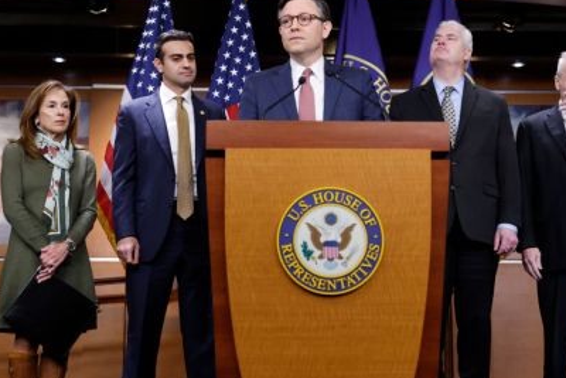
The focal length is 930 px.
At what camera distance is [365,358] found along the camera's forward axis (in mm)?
2441

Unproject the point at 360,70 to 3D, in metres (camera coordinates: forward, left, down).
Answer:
(3.28, -0.27, -0.42)

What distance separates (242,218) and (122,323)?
3.78 m

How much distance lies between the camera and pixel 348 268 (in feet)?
7.92

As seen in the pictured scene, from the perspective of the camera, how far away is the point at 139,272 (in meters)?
3.62

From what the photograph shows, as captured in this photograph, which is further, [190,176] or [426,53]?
[426,53]

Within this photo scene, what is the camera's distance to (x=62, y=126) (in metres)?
3.84

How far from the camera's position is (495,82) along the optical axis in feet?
21.2

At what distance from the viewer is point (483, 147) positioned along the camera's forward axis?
351 cm

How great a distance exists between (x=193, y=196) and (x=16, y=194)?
721 mm

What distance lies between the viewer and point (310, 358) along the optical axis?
2.44 meters

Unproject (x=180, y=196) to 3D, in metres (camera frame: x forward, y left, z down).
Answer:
(3.62, 0.40, 0.03)

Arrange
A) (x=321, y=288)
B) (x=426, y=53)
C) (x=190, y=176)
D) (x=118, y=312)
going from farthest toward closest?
(x=118, y=312) → (x=426, y=53) → (x=190, y=176) → (x=321, y=288)

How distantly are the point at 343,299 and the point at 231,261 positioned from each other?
31 cm

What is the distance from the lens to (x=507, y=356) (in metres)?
6.07

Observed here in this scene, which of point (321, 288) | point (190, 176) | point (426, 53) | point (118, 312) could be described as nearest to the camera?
point (321, 288)

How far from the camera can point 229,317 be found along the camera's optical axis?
253 cm

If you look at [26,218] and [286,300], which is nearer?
[286,300]

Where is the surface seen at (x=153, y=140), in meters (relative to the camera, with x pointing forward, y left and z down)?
(3.70, 0.51, -0.19)

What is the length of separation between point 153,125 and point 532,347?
136 inches

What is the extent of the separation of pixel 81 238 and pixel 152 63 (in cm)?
140

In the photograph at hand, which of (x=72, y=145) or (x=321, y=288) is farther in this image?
(x=72, y=145)

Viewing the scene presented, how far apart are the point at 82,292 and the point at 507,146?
1.77 m
